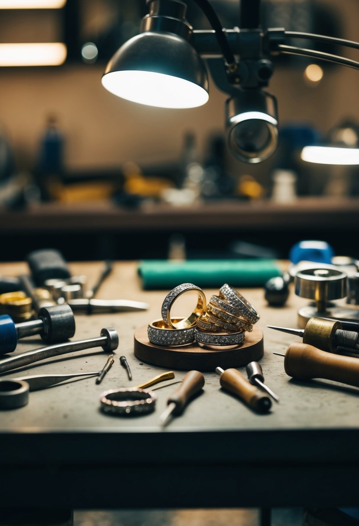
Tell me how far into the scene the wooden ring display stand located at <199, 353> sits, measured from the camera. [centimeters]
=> 41.6 cm.
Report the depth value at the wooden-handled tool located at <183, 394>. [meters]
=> 0.375 m.
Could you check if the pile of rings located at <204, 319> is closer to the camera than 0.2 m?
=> No.
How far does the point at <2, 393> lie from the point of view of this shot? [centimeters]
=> 37.4 cm.
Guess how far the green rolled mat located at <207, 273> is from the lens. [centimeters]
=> 59.0 cm.
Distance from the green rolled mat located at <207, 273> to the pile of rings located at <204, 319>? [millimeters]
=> 157 mm.
